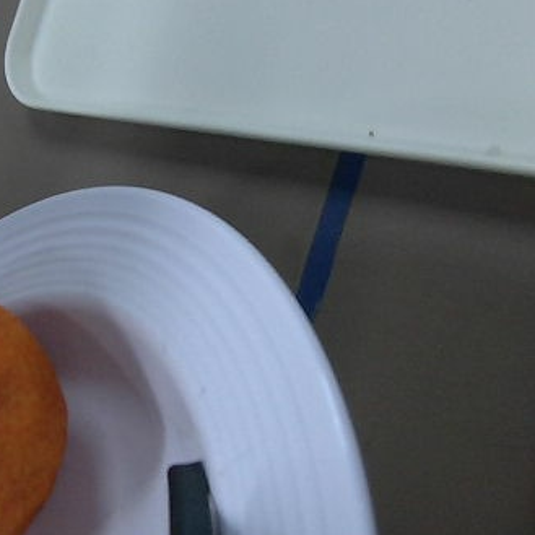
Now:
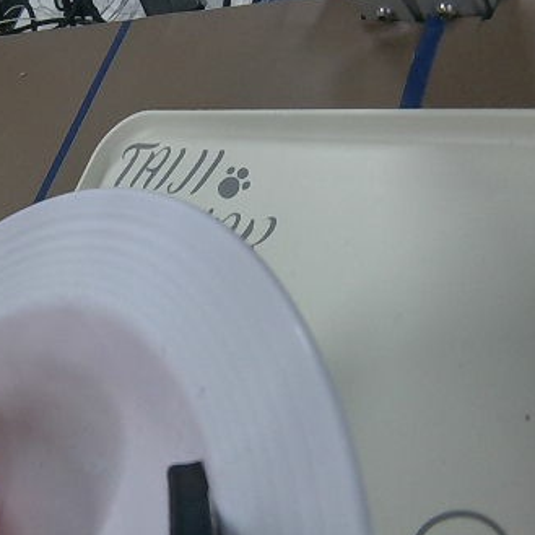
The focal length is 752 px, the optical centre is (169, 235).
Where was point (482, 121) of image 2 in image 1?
out of view
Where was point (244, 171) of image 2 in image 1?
out of view
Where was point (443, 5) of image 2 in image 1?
out of view
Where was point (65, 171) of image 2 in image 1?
out of view
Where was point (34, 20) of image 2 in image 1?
out of view
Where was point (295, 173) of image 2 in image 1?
out of view
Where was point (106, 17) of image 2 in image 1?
out of view
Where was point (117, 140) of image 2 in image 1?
out of view
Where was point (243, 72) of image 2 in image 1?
out of view
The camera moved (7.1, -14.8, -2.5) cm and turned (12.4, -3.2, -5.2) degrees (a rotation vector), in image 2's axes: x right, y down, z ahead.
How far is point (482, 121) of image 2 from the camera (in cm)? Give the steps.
Match in image 1: out of view, so can't triangulate
Estimated depth ≈ 31.5 cm
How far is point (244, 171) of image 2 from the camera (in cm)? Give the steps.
Match in image 1: out of view, so can't triangulate
Estimated depth ≈ 39.3 cm
